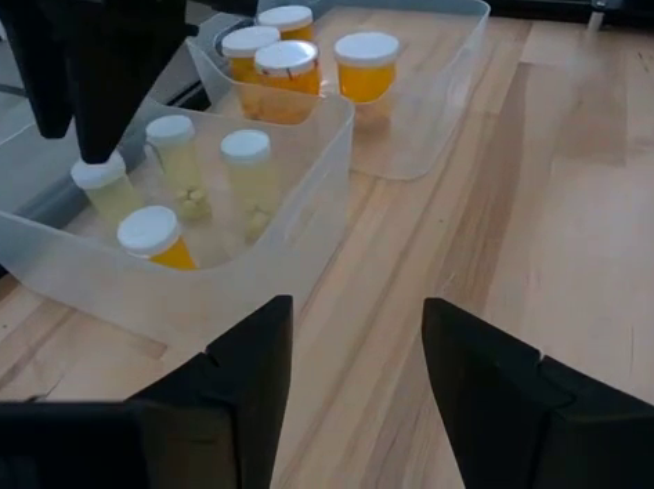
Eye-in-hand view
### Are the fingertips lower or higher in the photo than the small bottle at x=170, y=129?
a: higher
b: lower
b: lower

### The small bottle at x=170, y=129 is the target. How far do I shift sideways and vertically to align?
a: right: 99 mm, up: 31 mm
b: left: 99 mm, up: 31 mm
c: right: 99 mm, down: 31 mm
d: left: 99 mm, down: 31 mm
b: left: 99 mm, up: 31 mm

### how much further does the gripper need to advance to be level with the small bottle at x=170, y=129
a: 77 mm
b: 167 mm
b: 167 mm

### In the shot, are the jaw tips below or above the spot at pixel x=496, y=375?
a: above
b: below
a: above

